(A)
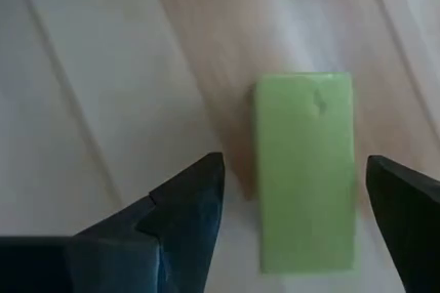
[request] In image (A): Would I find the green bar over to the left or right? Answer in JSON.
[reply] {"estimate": "right"}
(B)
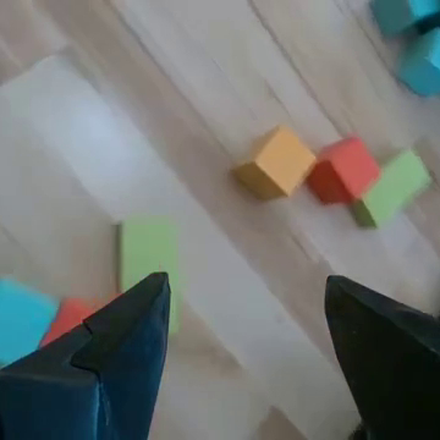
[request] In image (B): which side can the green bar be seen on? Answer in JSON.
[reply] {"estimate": "left"}
